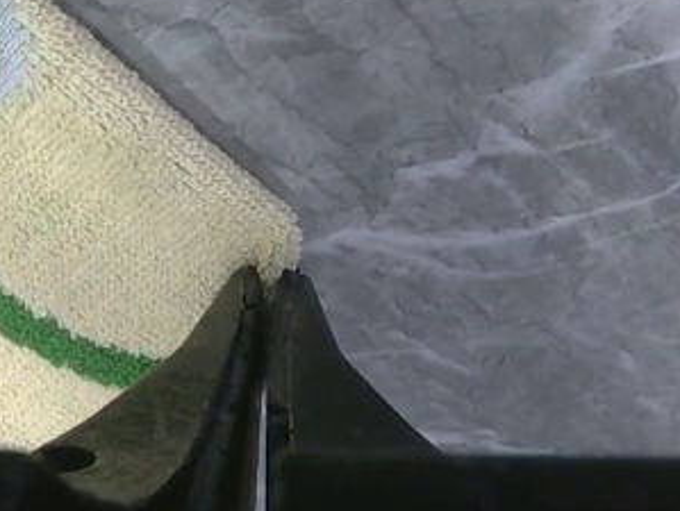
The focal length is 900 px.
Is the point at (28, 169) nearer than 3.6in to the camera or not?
nope
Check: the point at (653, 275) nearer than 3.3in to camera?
nope
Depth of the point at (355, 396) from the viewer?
3.6in
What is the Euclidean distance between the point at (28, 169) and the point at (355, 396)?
2.7in
